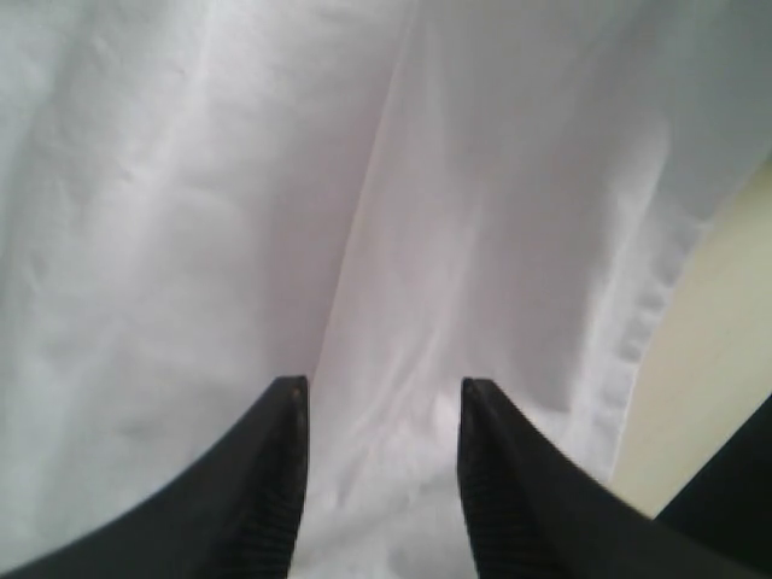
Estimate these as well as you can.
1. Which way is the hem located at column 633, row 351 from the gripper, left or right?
right
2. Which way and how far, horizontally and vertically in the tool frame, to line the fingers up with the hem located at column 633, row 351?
right: 9.8 centimetres; down: 4.5 centimetres
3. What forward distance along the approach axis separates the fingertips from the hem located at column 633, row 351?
about 11.0 centimetres
